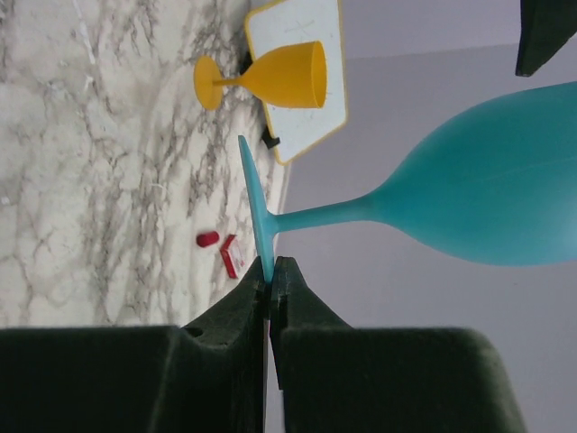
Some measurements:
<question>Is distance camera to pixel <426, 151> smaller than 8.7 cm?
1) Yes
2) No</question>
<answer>2) No</answer>
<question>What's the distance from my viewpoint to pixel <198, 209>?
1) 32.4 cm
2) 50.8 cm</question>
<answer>2) 50.8 cm</answer>
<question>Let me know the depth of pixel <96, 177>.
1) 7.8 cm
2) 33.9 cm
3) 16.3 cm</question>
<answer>2) 33.9 cm</answer>
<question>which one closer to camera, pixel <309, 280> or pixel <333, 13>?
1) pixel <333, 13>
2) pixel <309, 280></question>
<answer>1) pixel <333, 13></answer>
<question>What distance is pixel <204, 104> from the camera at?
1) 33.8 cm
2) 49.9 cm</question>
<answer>2) 49.9 cm</answer>
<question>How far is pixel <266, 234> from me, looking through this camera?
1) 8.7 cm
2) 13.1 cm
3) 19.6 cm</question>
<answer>2) 13.1 cm</answer>
